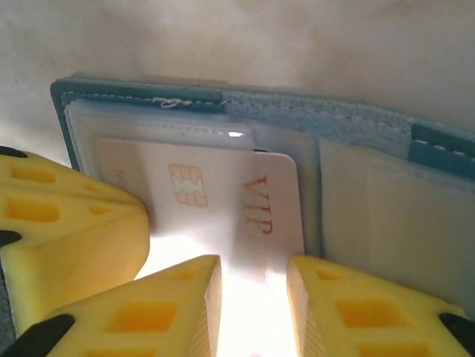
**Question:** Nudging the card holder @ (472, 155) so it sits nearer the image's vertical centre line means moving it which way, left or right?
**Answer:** left

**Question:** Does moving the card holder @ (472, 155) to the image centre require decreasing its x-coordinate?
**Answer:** yes

